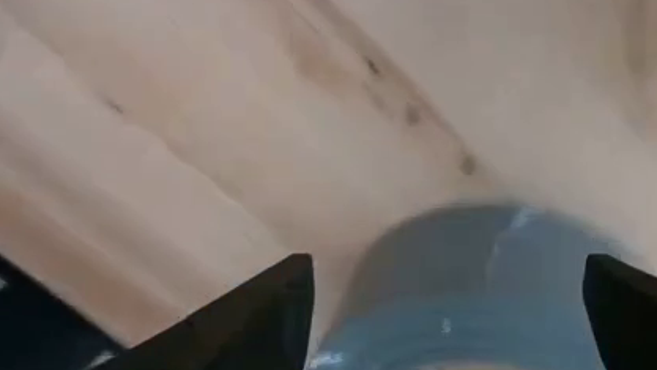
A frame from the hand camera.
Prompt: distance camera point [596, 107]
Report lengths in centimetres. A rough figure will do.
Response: ~14 centimetres.

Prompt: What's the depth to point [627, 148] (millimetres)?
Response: ~144 millimetres.

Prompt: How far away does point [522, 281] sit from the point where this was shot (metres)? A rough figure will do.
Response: ~0.14 metres.

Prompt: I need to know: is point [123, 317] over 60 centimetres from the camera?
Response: No.

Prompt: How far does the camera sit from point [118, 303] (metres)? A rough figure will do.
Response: ~0.28 metres.

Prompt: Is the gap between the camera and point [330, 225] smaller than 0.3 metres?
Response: Yes.

